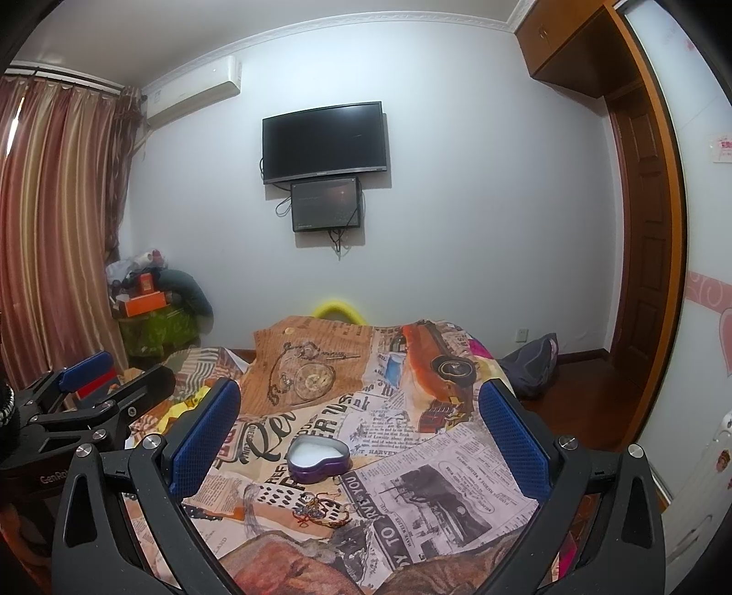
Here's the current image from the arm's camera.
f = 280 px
Query: Tell me the distance from the viewpoint to pixel (549, 193). Answer in m.
Result: 1.40 metres.
Query: What's the z-distance of pixel (455, 106) from the camera, in m?
Result: 1.34 metres.
Query: What's farther from the viewpoint: pixel (354, 62) or pixel (281, 448)?
Result: Pixel (354, 62).
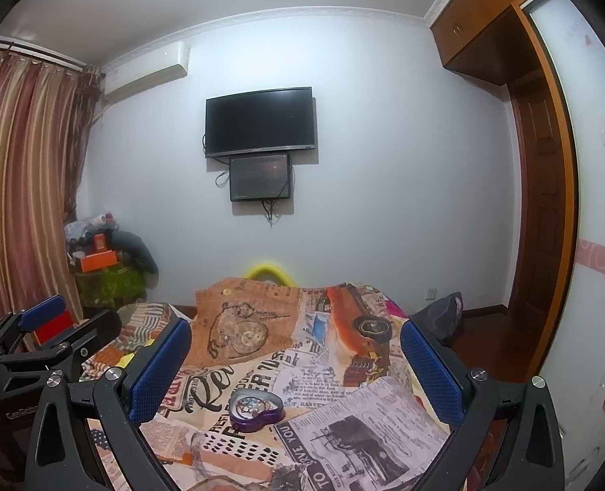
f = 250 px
Query: Tell me the distance from the viewpoint to pixel (364, 286). Answer in m.
Result: 1.02 metres.
Query: What's the z-distance of pixel (348, 208) from the camera, in m?
Result: 1.61 metres.
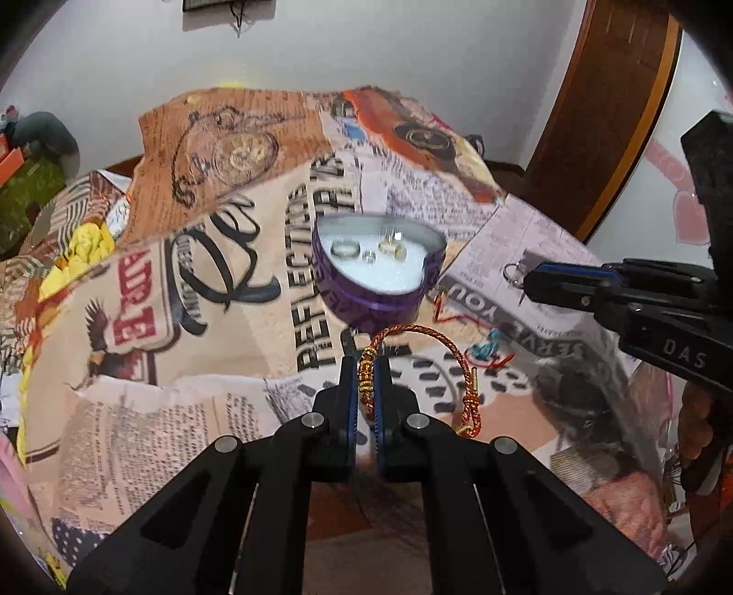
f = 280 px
Query: Tell me the distance from the viewpoint to pixel (384, 86). Answer in m.
Result: 1.19 metres.
Query: What's the z-distance of pixel (160, 173) from the camera, in m?
Result: 0.39 metres.
